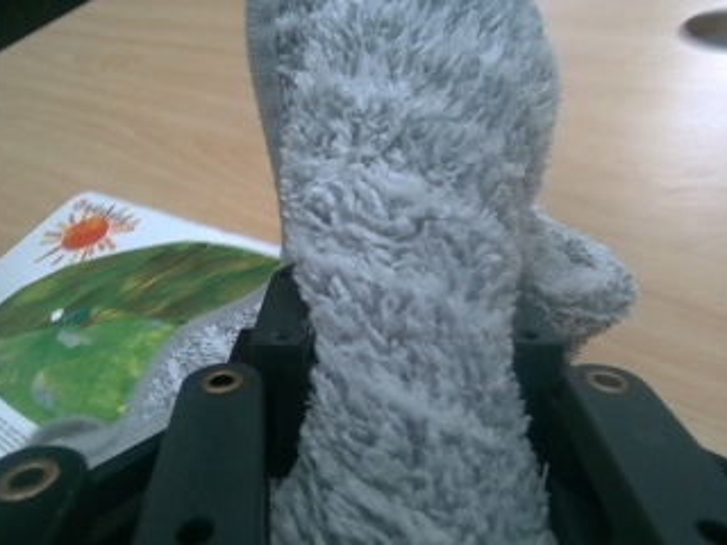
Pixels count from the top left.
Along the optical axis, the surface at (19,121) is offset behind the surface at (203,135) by 0.049 m.
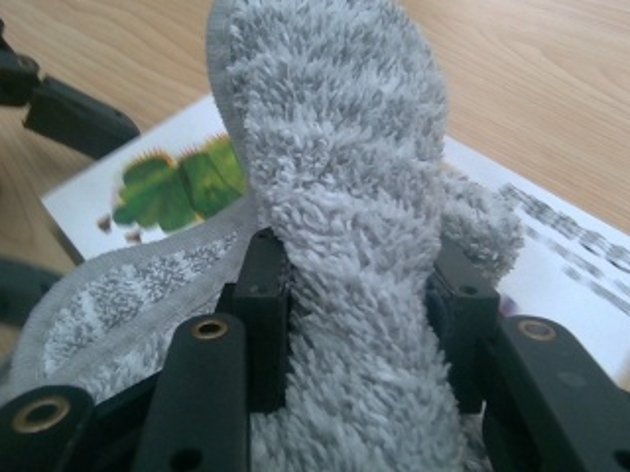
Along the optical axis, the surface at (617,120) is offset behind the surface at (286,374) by 0.105 m.
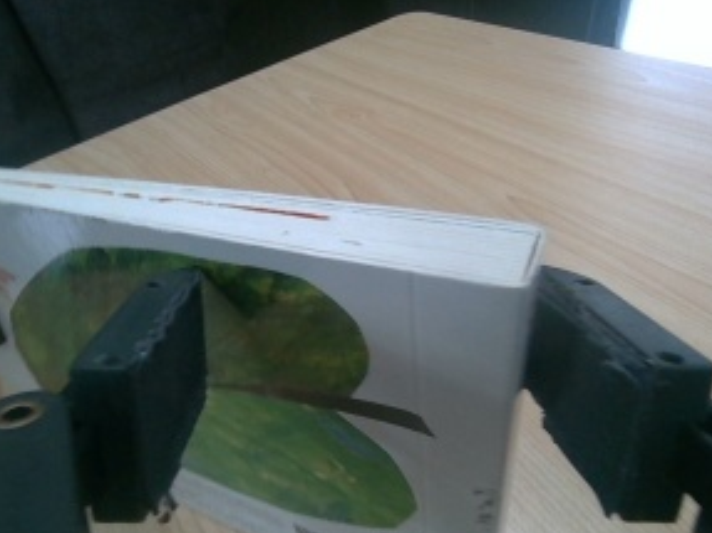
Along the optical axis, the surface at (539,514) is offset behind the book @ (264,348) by 0.075 m.
